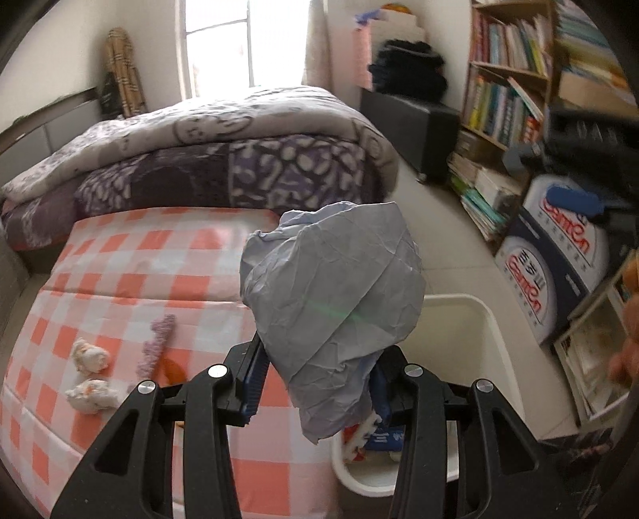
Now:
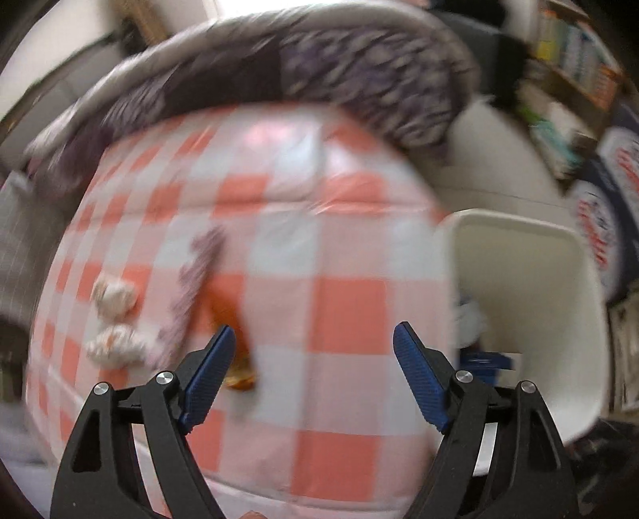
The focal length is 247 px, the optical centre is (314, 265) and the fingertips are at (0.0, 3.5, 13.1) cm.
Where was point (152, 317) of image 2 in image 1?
[122, 376]
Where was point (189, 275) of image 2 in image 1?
[149, 349]
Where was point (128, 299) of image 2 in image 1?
[103, 361]
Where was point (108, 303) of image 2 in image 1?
[87, 360]
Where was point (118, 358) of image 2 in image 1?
[94, 404]
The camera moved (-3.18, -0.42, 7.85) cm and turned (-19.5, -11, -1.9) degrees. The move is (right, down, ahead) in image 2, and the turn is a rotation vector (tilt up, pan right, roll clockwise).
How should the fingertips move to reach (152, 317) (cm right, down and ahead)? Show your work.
In image 1: (122, 376)
Lens distortion: too large to triangulate
Depth by eye ≈ 18.9 cm
Right of the camera ≈ -15.0 cm
Down from the camera ≈ 4.8 cm
Offset = (right, down, depth) − fingertips = (-15.0, 4.8, 18.9) − (0.0, 3.5, 13.1) = (-15.0, 1.3, 5.8) cm
Is that point where the fingertips would close? no
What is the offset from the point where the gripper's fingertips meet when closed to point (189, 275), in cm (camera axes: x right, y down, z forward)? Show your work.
In image 1: (149, 349)
Lens distortion: too large to triangulate
Depth by eye ≈ 19.1 cm
Right of the camera ≈ -10.7 cm
Down from the camera ≈ 0.9 cm
Offset = (right, down, depth) − fingertips = (-10.7, 0.9, 19.1) − (0.0, 3.5, 13.1) = (-10.7, -2.6, 6.0) cm
Is that point where the fingertips would close? no
